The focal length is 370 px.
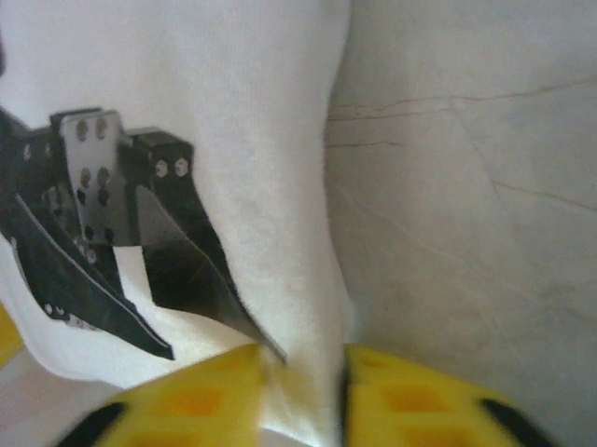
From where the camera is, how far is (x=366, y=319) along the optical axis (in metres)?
0.093

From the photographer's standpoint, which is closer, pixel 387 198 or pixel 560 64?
pixel 560 64

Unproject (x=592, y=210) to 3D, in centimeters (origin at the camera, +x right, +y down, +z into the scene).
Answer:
(5.0, -0.2, 6.1)

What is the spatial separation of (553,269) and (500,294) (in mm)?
11

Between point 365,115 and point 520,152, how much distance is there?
3.1 cm

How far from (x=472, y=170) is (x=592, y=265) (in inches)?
1.02

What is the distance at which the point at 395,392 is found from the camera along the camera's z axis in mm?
70

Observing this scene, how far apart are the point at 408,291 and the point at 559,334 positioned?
29 mm

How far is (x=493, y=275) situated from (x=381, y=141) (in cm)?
3.6

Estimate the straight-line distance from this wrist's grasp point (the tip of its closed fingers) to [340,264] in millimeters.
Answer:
27

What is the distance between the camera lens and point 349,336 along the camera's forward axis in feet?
0.318

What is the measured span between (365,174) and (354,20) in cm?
3.3

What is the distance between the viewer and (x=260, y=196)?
0.267 ft

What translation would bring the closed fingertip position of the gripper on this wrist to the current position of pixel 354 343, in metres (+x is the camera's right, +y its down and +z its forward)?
(0.015, -0.004, 0.004)

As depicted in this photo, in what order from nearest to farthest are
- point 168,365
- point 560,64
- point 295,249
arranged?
point 560,64 < point 295,249 < point 168,365

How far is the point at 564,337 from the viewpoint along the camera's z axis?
0.069 m

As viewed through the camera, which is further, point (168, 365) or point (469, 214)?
point (168, 365)

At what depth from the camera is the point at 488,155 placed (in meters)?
0.068

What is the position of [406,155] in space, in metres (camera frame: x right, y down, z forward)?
(0.024, -0.015, 0.078)

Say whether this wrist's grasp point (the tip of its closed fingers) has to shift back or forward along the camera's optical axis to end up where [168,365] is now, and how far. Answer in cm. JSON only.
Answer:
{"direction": "forward", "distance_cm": 3.1}

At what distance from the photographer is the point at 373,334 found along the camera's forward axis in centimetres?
9.3

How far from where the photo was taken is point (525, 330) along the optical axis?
0.238 ft

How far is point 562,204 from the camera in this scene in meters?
0.063

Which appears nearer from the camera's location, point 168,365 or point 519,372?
point 519,372

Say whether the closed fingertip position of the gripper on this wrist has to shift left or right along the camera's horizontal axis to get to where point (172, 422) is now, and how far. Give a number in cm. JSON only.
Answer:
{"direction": "left", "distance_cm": 2.1}

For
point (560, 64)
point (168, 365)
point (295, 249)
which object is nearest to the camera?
point (560, 64)

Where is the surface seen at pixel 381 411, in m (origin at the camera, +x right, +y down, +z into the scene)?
(0.015, 0.032, 0.061)
